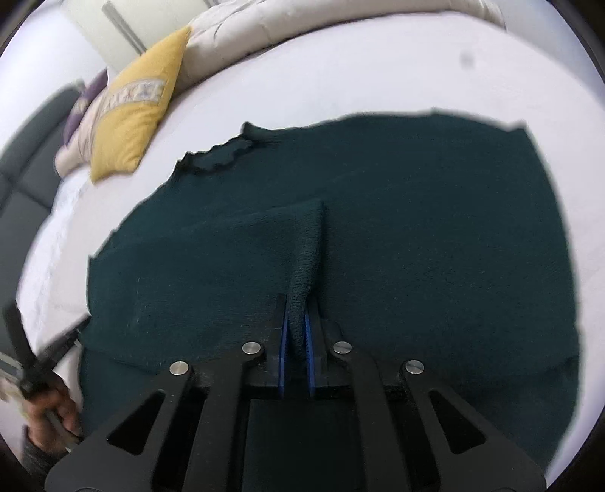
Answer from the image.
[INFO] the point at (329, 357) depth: 8 cm
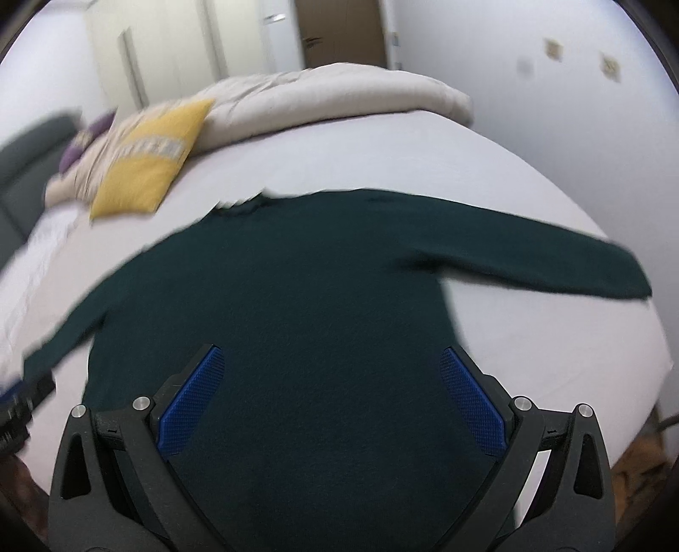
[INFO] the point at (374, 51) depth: 200 cm
